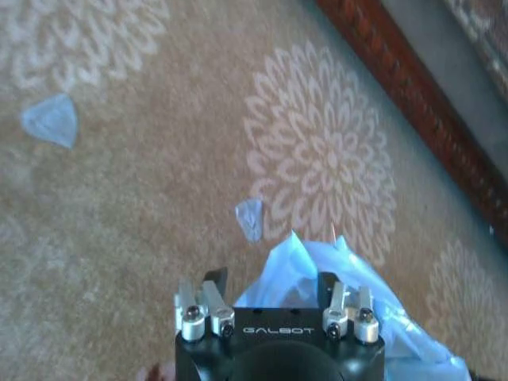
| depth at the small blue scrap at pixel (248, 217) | 0.46 metres |
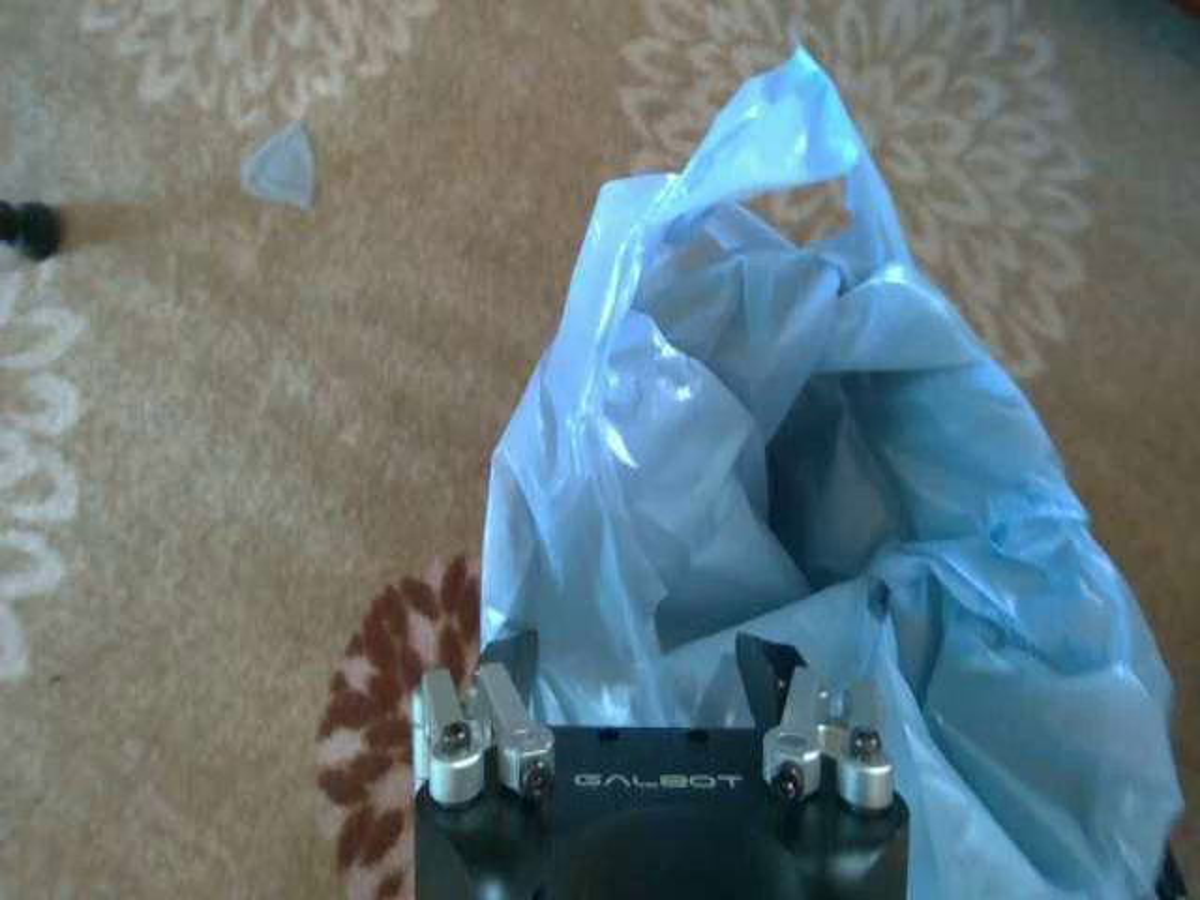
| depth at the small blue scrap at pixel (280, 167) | 0.49 metres |
